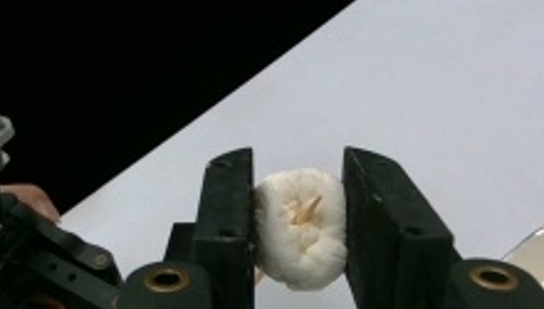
Query: Compared to the point at (13,253), how much farther from the lens is the point at (436,164)? I need it in inches.
Result: 3.7 inches
Query: Is it the point at (453,60) or the point at (527,169) that's farther from the camera?
Result: the point at (453,60)
Query: Range to the point at (414,147)? I need it in inches.
Result: 12.8 inches
Query: When you look at this photo, can you tell me which of the two, the point at (117,285) or the point at (290,102), is positioned farther away from the camera that took it?
Result: the point at (290,102)
Query: Tell me how far it is between the point at (436,164) and the point at (117,285). I need it in inches.
Result: 7.2 inches
